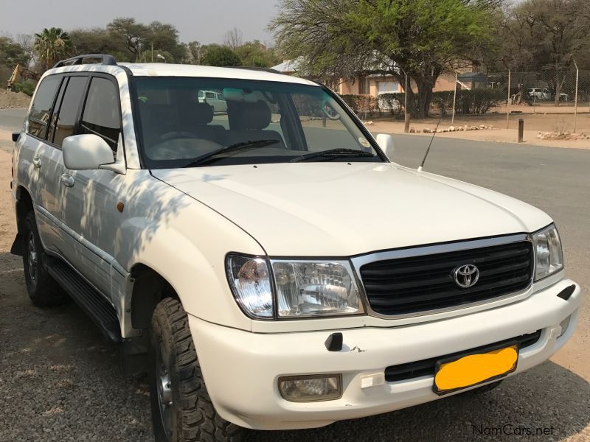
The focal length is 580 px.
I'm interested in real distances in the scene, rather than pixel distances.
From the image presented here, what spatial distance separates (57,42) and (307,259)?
252 ft

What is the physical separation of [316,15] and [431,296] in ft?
106

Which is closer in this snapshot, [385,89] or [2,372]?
[2,372]

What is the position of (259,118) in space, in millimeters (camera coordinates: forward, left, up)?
(3805, 233, 670)

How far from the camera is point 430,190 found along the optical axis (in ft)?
9.91

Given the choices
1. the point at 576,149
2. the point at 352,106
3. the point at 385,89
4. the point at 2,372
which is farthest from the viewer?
the point at 385,89

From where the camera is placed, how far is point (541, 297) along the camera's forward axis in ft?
8.68

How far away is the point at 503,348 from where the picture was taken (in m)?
2.43

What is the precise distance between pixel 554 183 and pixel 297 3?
85.3 ft

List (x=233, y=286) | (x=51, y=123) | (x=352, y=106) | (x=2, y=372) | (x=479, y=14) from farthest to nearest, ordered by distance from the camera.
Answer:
1. (x=352, y=106)
2. (x=479, y=14)
3. (x=51, y=123)
4. (x=2, y=372)
5. (x=233, y=286)

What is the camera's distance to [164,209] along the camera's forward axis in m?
2.63

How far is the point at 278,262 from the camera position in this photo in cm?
214

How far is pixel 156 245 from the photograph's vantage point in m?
2.55

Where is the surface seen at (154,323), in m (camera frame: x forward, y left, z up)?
(2.58, 0.62, -0.46)

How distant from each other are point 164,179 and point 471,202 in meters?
1.51

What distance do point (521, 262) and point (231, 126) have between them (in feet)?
6.27

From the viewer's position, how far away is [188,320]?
235 cm

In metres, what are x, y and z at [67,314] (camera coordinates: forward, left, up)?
(4.71, 1.83, -0.76)

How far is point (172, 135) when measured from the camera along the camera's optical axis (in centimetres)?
336

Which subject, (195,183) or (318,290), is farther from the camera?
(195,183)

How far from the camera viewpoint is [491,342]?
238 centimetres

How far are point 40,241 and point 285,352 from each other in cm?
325

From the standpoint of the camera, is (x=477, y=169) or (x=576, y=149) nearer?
(x=477, y=169)
